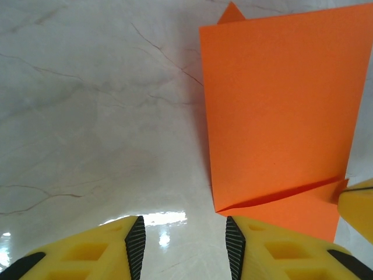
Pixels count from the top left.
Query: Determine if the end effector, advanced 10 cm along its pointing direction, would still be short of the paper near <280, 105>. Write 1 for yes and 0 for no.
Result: 0
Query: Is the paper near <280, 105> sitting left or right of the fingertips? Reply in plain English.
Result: I'd say right.
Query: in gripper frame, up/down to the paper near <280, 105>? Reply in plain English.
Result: Should be 3.5 cm up.
